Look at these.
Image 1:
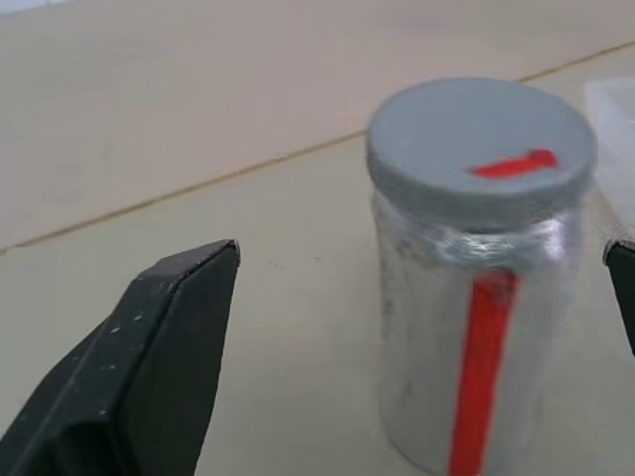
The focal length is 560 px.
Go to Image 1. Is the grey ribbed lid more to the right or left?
right
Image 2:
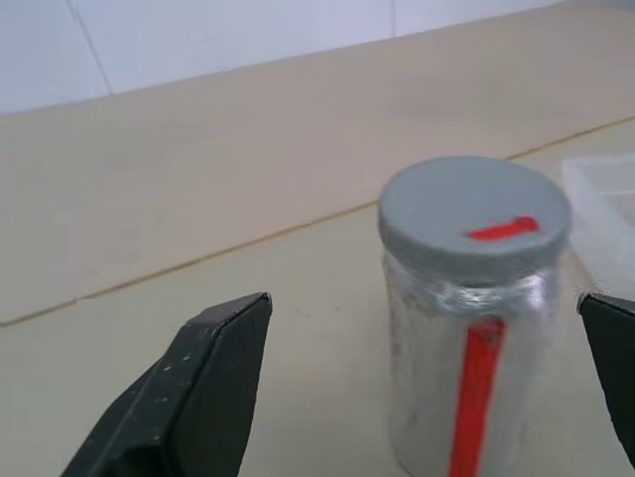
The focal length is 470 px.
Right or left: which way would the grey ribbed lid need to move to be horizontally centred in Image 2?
left
